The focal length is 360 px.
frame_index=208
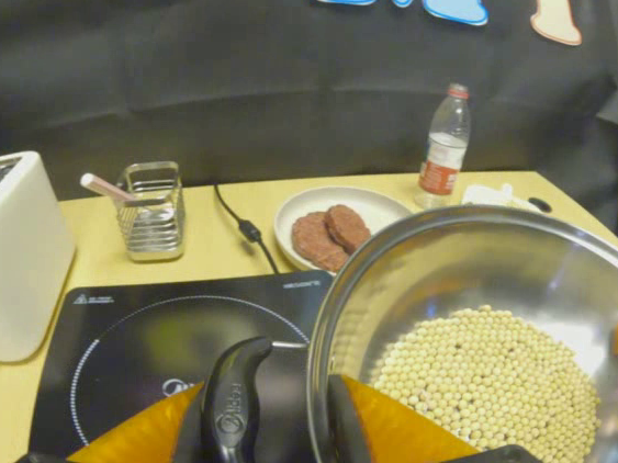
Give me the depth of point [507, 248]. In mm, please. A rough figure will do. 228 mm
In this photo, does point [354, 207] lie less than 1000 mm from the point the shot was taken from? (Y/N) Y
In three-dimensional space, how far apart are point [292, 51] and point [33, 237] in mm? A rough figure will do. 463 mm
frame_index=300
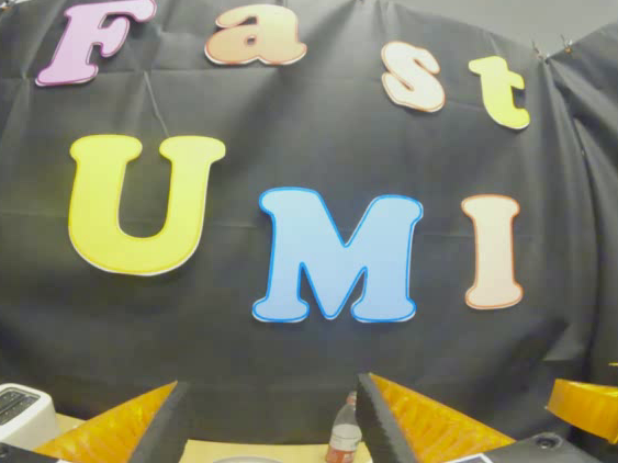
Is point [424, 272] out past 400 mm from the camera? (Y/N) Y
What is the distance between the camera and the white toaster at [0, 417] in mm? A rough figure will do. 325 mm
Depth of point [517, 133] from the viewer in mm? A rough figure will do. 853 mm
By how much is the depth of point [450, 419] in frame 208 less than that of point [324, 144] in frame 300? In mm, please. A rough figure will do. 586 mm
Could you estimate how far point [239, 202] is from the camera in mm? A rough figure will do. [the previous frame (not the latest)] 553 mm
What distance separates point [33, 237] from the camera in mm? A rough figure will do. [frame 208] 302 mm
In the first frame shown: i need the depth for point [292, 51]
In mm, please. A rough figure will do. 473 mm
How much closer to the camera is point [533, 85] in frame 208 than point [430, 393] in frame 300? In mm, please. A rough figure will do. 163 mm
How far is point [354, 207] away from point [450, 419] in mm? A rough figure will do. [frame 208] 414 mm
